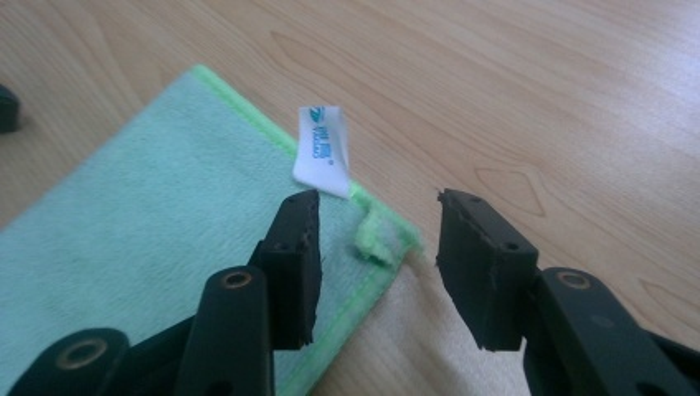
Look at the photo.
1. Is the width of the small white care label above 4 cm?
nope
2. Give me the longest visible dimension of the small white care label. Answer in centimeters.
3.5 cm
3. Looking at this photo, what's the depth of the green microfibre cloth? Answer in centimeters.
14.3 cm
